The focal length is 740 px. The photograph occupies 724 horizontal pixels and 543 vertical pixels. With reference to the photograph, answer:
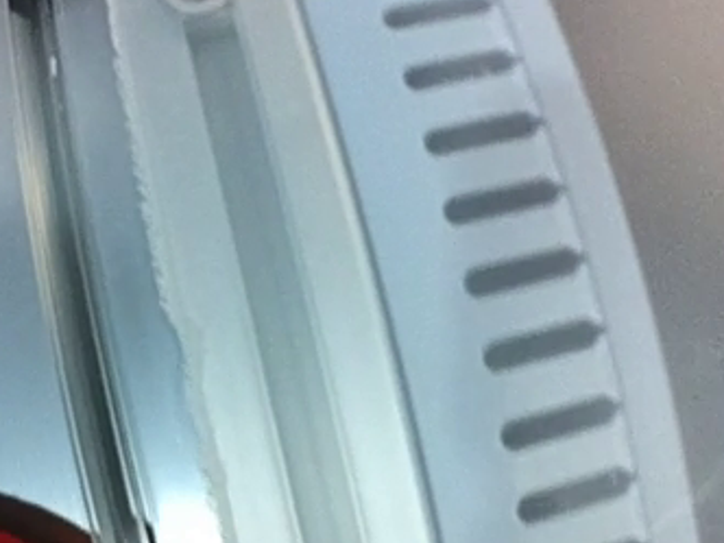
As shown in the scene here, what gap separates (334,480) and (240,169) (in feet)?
0.156

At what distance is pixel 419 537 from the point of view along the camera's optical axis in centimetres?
10.0

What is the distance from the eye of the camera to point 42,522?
0.099 metres

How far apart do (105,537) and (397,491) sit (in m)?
0.043

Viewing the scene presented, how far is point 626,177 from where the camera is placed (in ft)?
0.359

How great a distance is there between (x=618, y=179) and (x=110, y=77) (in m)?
0.080

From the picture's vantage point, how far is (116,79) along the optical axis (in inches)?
4.38

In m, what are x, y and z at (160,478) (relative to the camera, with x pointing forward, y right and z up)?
(0.101, -0.029, -0.030)

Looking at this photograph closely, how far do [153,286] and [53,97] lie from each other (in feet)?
0.121

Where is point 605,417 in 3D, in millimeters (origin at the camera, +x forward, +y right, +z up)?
(103, 36, -20)

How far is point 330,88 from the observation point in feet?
0.365

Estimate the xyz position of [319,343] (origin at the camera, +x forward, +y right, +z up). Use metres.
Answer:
(0.104, -0.006, -0.010)

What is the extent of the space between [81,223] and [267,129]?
32 mm

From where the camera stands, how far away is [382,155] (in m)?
0.109

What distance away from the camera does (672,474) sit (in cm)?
10.2

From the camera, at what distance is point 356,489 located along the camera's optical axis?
10.1 cm

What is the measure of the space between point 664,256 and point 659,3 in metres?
0.044

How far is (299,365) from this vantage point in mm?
104
